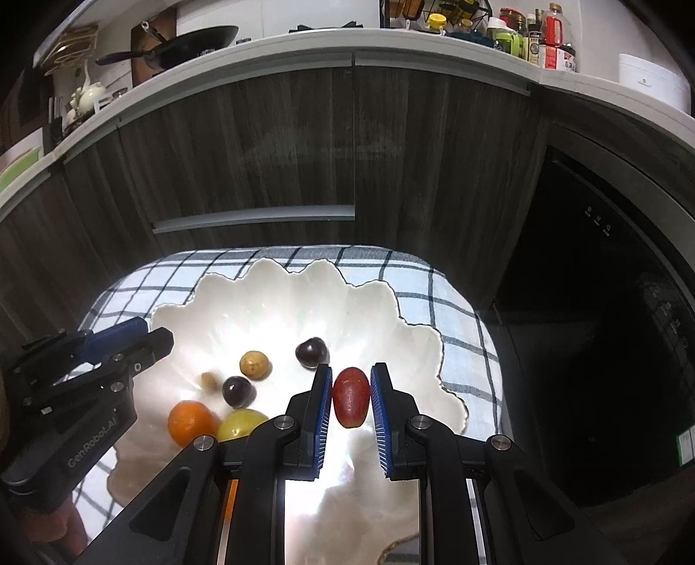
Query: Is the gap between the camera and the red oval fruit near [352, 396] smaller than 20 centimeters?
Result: Yes
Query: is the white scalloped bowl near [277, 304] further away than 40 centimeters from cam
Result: No
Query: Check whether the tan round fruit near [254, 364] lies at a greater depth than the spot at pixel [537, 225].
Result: No
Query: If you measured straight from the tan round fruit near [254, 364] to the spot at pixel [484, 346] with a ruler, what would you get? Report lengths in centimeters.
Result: Approx. 23.3 centimeters
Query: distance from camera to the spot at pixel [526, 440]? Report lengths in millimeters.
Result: Approx. 461 millimeters
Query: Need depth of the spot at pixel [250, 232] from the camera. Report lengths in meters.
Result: Approx. 0.621 meters
